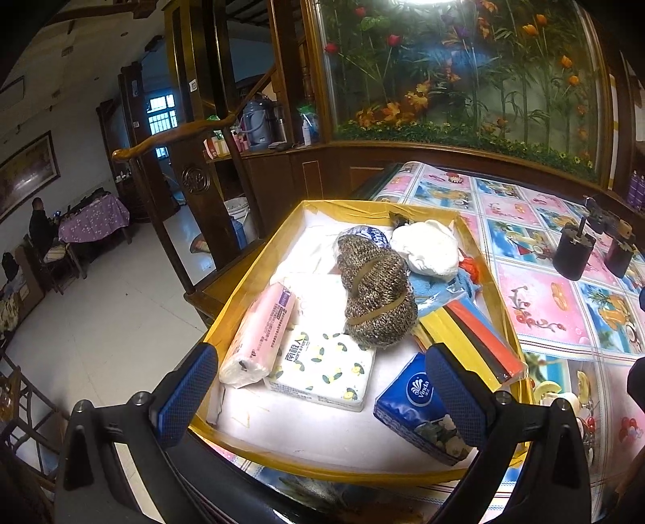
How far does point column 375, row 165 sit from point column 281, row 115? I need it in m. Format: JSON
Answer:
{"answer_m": 0.726}
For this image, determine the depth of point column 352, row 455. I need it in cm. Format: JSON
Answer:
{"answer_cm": 13.1}
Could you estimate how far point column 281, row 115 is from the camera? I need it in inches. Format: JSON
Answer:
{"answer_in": 55.9}
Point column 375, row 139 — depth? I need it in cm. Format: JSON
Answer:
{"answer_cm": 129.2}
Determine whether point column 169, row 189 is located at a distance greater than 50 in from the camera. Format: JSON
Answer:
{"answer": true}
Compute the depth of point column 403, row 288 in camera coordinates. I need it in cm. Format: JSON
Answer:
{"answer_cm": 15.8}
